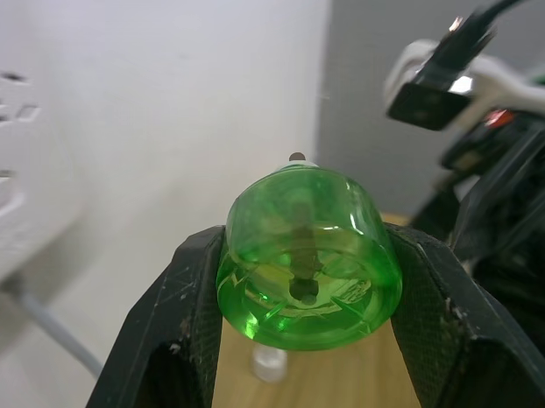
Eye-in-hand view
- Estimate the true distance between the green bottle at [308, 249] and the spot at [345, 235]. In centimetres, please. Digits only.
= 0.8
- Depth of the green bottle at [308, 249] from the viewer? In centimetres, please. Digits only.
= 7.3
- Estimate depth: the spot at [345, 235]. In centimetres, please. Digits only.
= 7.3
